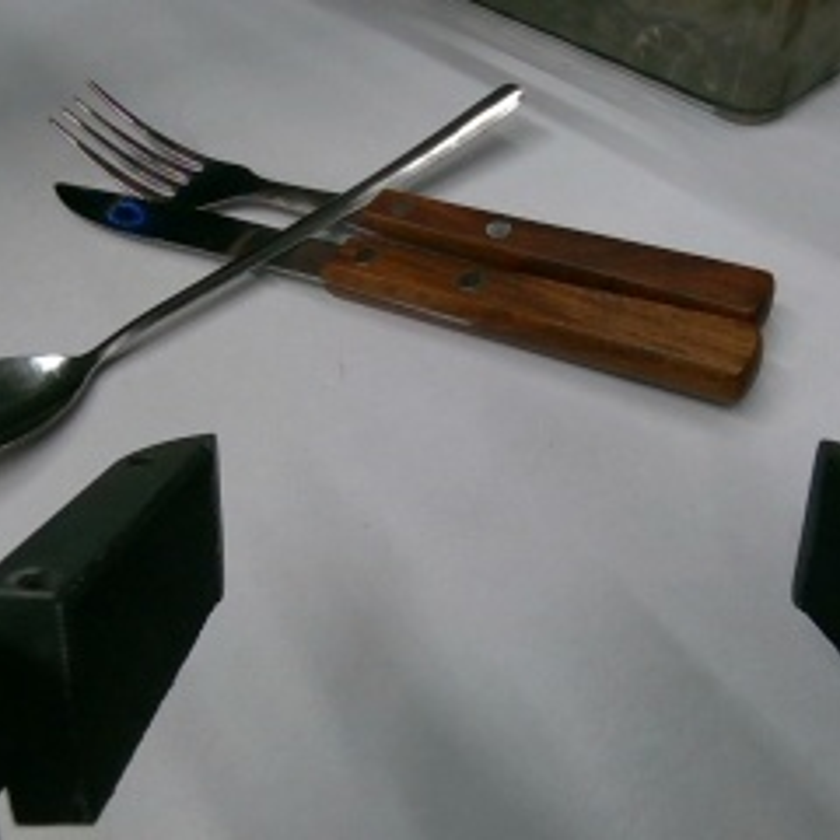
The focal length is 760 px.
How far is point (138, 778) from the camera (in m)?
0.12
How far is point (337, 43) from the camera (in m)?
0.27
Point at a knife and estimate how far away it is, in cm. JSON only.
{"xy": [677, 348], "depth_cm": 14.7}
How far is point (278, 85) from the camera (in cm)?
25.4
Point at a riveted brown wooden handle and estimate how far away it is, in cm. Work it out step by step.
Pixel: (579, 257)
Endpoints: (363, 211), (771, 299)
Apparent size = √((771 − 363)² + (299 − 211)²) = 417 px
Physical size ≈ 9.6 cm
Depth = focal length × physical size ÷ apparent size = 760 × 9.6 ÷ 417 = 17.5 cm
